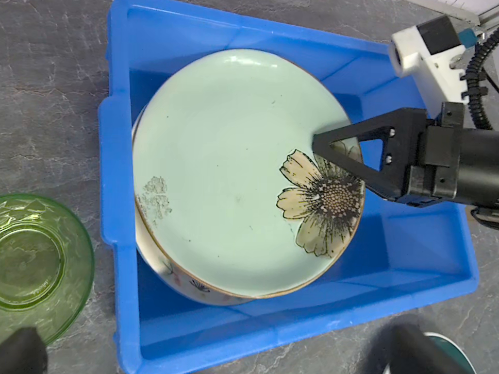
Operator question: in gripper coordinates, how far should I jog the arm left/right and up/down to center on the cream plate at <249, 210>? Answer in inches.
The in-plane displacement from the gripper axis to the cream plate at <249, 210> amounts to 1.5 inches right and 3.7 inches down.
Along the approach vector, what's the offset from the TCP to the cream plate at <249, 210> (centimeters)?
The gripper's remaining advance to be level with the cream plate at <249, 210> is 19.0 centimeters.
